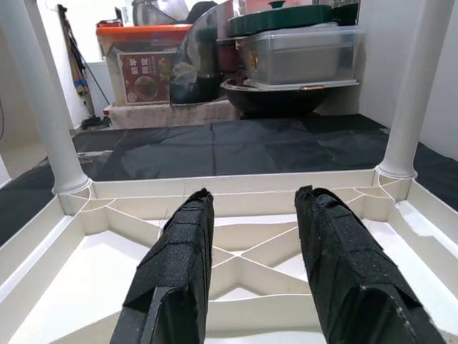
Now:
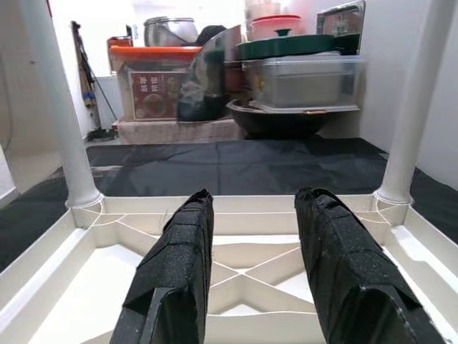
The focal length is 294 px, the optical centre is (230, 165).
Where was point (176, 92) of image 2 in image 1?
[168, 74]
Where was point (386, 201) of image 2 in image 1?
[389, 176]
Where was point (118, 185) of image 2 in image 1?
[109, 170]
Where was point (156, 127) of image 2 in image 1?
[149, 111]
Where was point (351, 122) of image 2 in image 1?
[349, 98]
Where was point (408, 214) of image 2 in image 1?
[411, 188]
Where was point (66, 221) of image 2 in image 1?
[53, 208]
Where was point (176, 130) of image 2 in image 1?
[170, 113]
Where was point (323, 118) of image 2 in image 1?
[321, 94]
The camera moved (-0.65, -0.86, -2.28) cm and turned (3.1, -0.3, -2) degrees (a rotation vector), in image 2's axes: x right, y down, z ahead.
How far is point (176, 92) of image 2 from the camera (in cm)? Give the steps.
In image 1: (168, 74)
Lens distortion: small
With the camera's turn undone = (168, 74) rotated by (-3.1, 0.3, 2) degrees = (173, 89)
Shift in x = 173 − 176 = -3 px, too small to triangulate
Estimated depth ≈ 118.8 cm
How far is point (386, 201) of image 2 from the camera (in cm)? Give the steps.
In image 1: (389, 176)
Lens distortion: small
With the camera's turn undone = (389, 176) rotated by (-3.1, 0.3, 2) degrees = (391, 198)
Shift in x = 391 − 386 = 5 px, too small to triangulate
Estimated depth ≈ 43.5 cm
